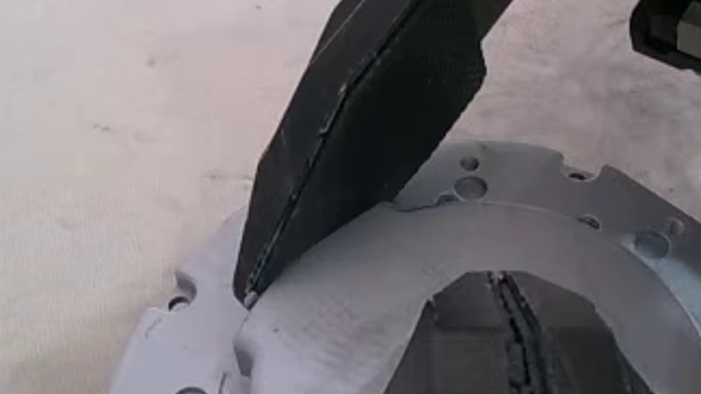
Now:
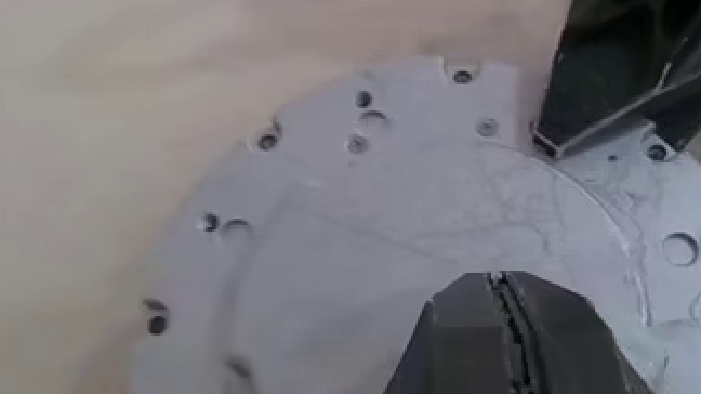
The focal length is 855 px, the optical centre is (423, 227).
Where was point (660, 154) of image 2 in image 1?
moved
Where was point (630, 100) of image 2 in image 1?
moved
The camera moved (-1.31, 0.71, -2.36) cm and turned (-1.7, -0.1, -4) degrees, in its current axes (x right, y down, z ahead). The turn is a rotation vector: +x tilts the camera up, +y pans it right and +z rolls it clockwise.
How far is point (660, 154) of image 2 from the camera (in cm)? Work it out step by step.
In image 1: it moved, so can't triangulate
Estimated depth ≈ 13.2 cm
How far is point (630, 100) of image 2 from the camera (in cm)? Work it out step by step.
In image 1: it moved, so can't triangulate
Estimated depth ≈ 11.8 cm
